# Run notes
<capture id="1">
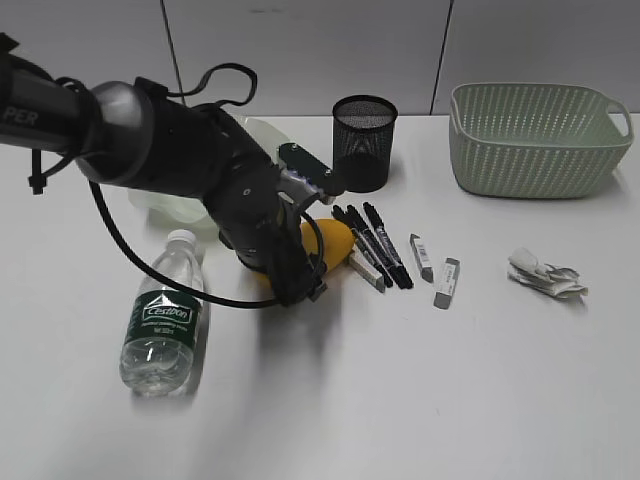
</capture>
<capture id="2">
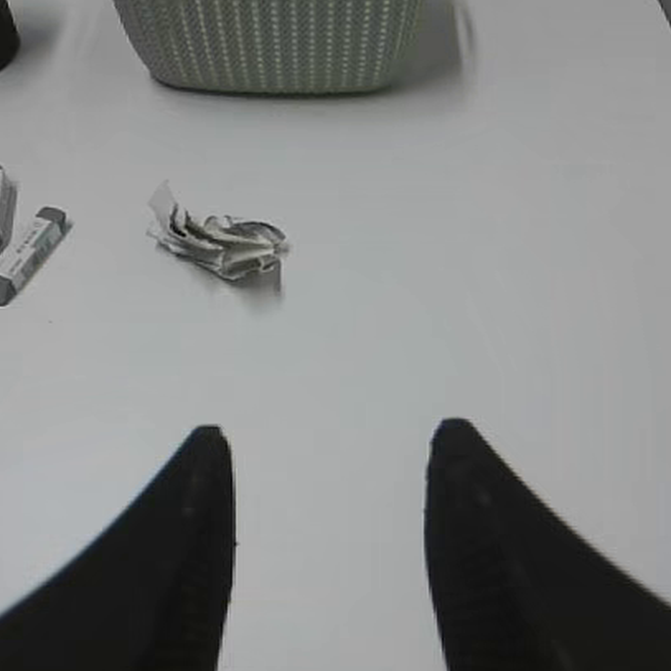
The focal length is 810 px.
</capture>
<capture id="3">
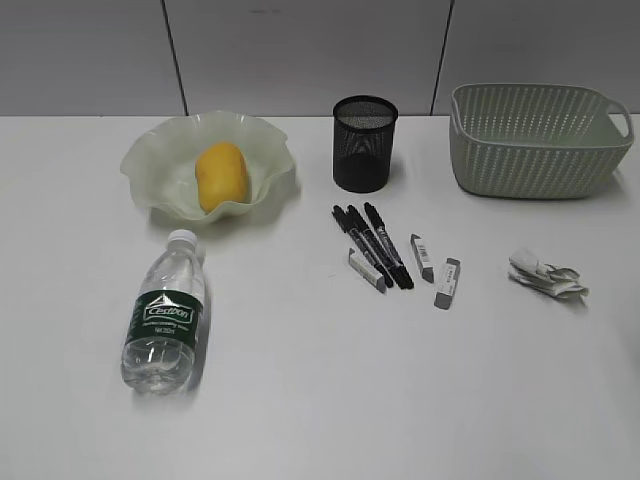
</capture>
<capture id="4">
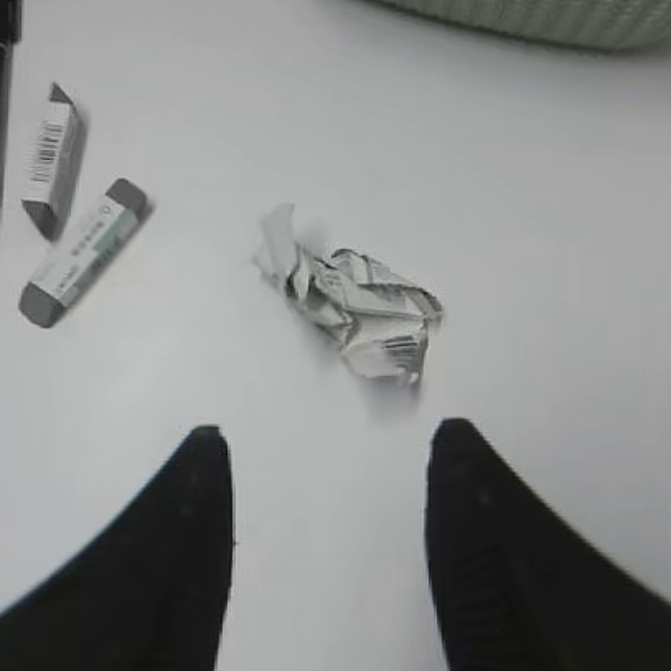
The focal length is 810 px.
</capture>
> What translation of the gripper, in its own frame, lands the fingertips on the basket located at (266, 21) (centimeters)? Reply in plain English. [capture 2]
3.2 cm to the left, 3.5 cm up and 40.1 cm forward from the fingertips.
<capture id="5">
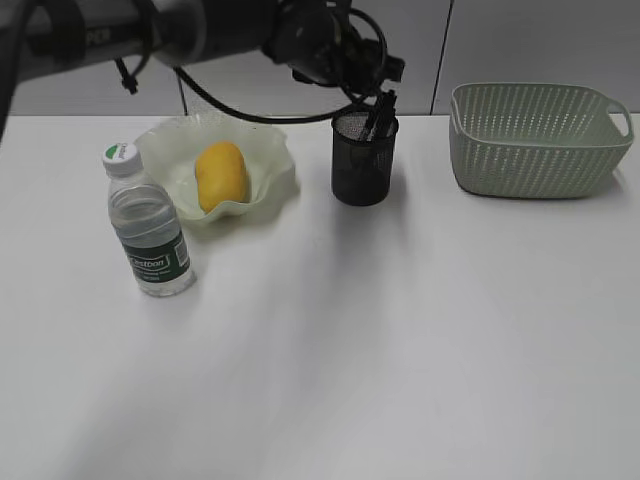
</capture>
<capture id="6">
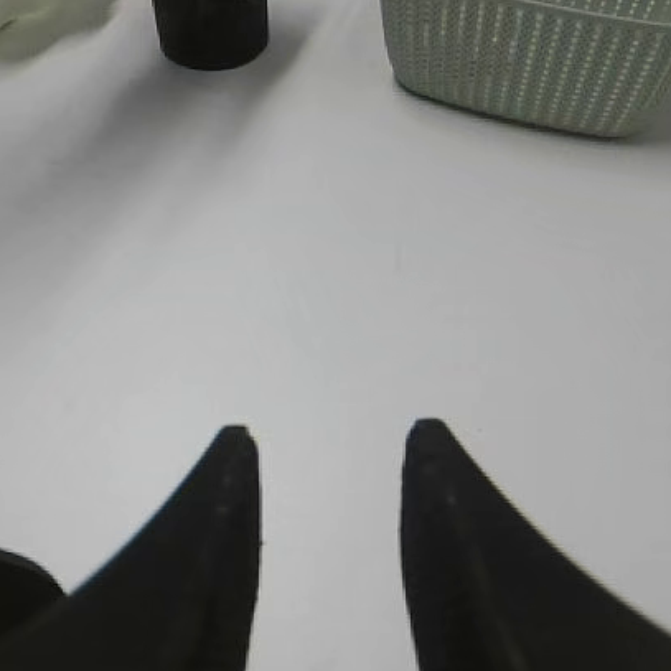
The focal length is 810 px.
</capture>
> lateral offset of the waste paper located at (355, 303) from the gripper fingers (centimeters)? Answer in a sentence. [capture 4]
I'd say 1.1 cm to the right.
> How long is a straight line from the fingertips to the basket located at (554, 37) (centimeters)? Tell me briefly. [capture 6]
39.9 cm away.
